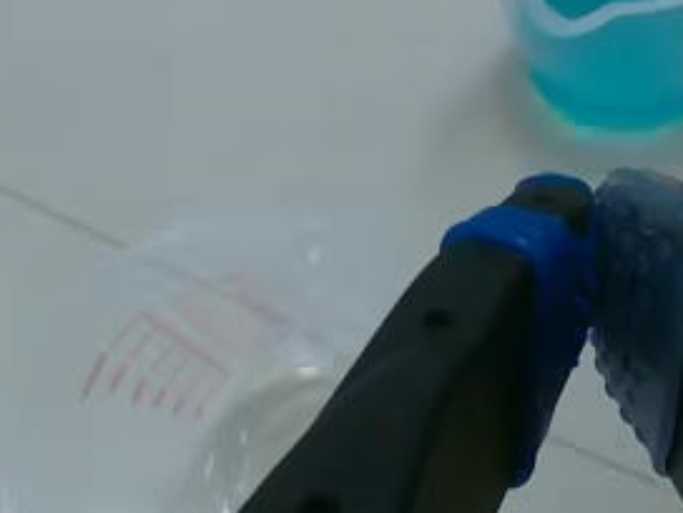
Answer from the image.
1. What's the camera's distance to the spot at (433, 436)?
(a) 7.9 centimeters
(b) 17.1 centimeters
a
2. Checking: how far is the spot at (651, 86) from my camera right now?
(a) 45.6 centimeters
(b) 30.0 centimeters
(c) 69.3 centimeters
b
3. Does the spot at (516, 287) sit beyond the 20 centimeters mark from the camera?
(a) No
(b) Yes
a
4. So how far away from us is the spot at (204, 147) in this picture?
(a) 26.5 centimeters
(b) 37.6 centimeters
b
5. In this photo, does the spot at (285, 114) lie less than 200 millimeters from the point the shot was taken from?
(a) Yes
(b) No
b
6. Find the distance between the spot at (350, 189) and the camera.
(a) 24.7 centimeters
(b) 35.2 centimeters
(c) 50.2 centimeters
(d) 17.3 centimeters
b
